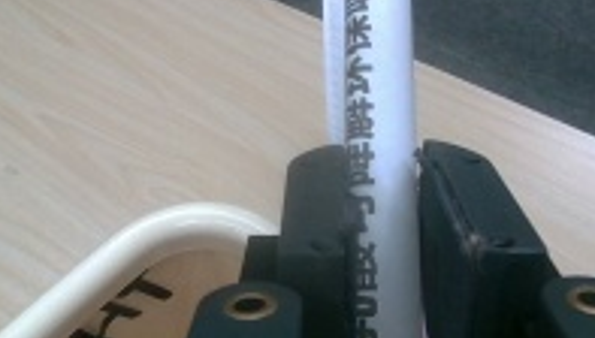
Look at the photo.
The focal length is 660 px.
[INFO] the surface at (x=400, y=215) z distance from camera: 0.094 m.
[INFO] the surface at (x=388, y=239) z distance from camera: 0.093 m.
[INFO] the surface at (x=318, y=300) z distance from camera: 0.076 m.
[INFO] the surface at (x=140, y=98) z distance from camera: 0.402 m.
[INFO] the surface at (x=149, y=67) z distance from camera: 0.419 m.
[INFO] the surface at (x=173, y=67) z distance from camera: 0.418 m.
